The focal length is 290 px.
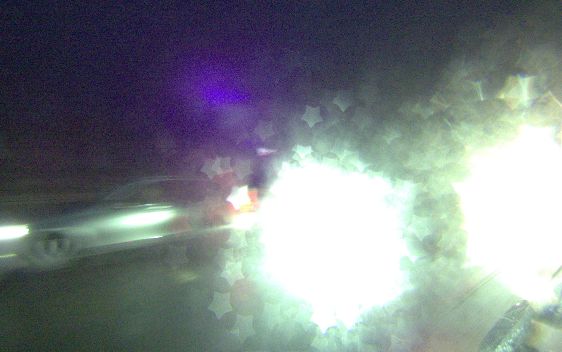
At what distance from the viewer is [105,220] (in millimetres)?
4759

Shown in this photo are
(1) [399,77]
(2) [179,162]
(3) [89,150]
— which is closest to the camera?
(1) [399,77]

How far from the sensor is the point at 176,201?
5.58 m

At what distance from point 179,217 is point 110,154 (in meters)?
46.3

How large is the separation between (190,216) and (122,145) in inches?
1843

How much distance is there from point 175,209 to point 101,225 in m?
1.24

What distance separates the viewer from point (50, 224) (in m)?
4.70

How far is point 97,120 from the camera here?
41.3 m

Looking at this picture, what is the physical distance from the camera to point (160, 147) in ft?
101

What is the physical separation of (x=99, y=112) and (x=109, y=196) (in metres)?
47.4

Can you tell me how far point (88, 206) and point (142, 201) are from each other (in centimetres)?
83

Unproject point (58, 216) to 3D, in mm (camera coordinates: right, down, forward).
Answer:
(-3534, 677, 4699)

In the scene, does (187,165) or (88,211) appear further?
(187,165)

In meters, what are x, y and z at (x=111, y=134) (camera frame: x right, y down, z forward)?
(-24.42, -5.39, 42.85)

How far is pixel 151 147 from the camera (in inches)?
1253

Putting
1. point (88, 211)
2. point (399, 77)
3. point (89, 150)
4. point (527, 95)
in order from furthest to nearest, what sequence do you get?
point (89, 150), point (88, 211), point (527, 95), point (399, 77)

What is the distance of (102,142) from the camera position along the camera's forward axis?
141 feet

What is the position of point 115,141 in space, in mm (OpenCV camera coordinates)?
(-25141, -4691, 45182)

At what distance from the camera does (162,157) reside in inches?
1210

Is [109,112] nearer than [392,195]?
No

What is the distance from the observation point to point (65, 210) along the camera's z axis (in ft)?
15.4

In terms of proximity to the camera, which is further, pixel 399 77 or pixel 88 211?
pixel 88 211

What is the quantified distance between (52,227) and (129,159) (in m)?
44.1
